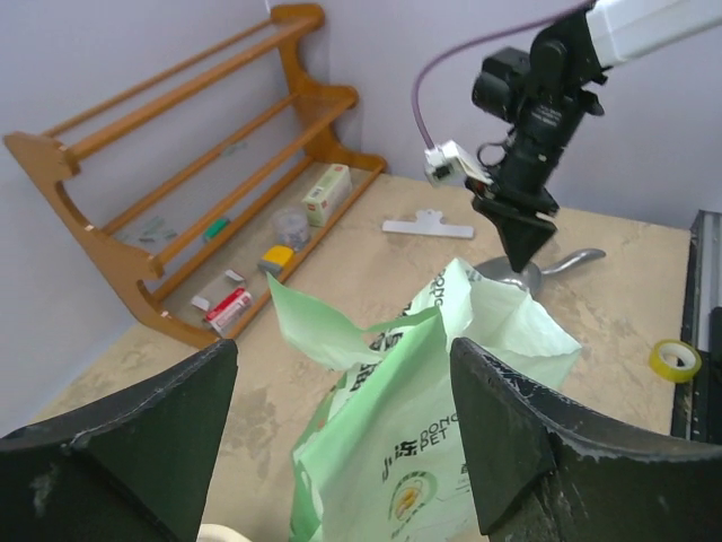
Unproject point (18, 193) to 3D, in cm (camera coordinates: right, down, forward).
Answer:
(-41.1, -9.6, 51.2)

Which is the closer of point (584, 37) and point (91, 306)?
point (584, 37)

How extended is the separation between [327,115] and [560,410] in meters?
0.741

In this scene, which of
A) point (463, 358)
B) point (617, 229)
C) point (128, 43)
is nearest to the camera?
point (463, 358)

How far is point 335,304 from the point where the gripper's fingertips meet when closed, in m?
0.494

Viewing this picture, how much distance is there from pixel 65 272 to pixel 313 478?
1.782 ft

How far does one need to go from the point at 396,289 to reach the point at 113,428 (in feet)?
1.888

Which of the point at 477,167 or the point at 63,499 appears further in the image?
the point at 477,167

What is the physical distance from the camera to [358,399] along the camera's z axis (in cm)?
20.5

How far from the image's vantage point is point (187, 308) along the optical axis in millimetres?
663

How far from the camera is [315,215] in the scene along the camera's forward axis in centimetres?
75.2

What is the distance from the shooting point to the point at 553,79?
41.3 cm

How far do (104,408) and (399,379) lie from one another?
5.80 inches

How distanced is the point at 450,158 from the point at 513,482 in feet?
1.436

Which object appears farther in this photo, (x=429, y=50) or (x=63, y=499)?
(x=429, y=50)

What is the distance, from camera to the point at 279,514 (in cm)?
44.7

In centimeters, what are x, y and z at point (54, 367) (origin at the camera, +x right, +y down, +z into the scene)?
(-42.8, 12.7, 59.5)

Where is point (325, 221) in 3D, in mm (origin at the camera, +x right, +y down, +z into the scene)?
(-71, -91, 757)

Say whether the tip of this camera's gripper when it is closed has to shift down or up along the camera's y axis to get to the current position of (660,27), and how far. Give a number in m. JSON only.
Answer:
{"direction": "up", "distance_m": 0.218}

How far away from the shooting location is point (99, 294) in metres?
0.627

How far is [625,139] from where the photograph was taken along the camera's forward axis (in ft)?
2.089

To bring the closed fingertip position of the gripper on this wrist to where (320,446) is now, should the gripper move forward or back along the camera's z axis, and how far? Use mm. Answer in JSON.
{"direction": "forward", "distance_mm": 56}

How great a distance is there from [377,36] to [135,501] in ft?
2.530

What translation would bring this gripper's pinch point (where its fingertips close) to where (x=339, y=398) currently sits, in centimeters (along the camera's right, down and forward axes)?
(-1.3, 7.1, 19.5)

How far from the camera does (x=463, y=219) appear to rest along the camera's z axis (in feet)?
2.411

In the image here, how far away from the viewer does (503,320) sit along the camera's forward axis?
1.148 ft

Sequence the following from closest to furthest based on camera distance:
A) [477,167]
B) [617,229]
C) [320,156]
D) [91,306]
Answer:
[477,167], [91,306], [617,229], [320,156]
